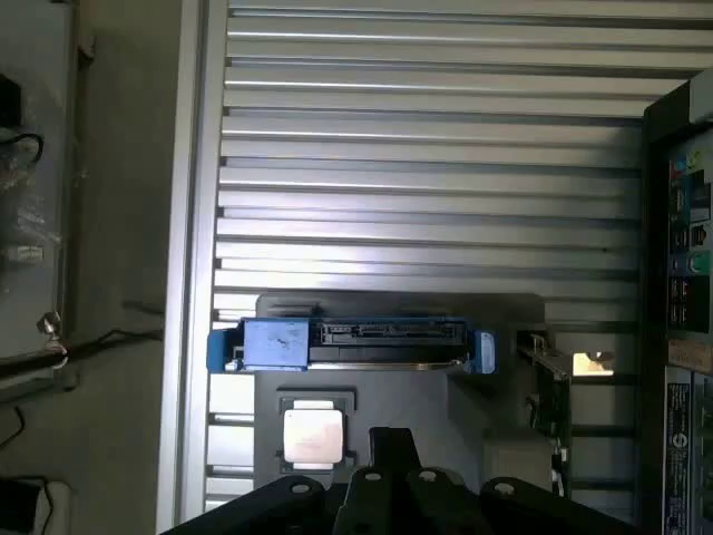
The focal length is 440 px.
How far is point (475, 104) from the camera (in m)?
0.34
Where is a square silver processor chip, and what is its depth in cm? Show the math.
Location: (313, 434)
Opposite edges: (283, 436), (343, 436)
Span in pixels = 343 - 283 = 60 px
Physical span ≈ 4.3 cm
Distance = focal length * physical span / span in pixels = 440 * 4.3 / 60 = 31.5 cm
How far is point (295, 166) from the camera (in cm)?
34.6
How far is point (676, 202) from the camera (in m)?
0.31
